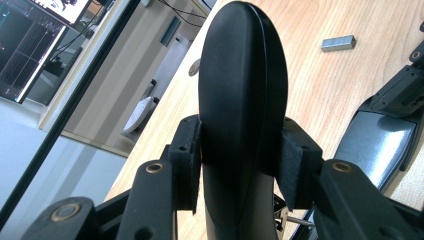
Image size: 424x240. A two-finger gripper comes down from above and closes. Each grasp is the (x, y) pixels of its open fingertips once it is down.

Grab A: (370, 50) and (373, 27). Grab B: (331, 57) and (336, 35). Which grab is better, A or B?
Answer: B

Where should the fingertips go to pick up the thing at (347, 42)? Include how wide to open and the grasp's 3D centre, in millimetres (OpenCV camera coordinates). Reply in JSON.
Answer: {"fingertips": [[334, 57], [342, 34]], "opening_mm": 34, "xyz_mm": [155, -91, 266]}

